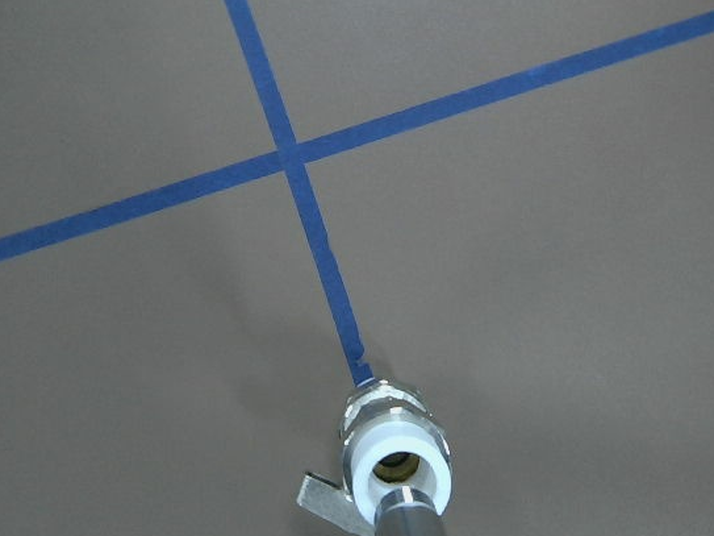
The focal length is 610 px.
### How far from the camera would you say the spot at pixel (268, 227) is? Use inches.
11.5 inches

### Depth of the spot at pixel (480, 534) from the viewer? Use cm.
30.1 centimeters

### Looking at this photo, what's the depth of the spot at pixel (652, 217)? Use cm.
29.9 centimeters

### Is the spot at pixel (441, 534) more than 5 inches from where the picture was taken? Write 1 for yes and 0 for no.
1

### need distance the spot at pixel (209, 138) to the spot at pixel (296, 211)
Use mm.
53 millimeters

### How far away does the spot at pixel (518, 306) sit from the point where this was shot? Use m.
0.298 meters

